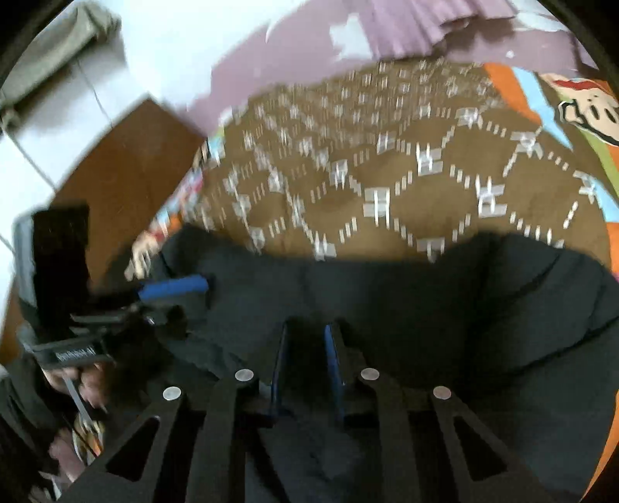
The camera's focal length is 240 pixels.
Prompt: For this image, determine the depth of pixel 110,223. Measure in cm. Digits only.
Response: 72.3

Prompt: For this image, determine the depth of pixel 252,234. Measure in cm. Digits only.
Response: 30.4

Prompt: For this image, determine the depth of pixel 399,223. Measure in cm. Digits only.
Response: 19.9

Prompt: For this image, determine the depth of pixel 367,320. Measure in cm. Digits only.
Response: 14.2

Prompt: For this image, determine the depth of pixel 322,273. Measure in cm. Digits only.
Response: 19.0

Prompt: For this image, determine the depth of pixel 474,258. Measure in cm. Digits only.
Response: 12.3

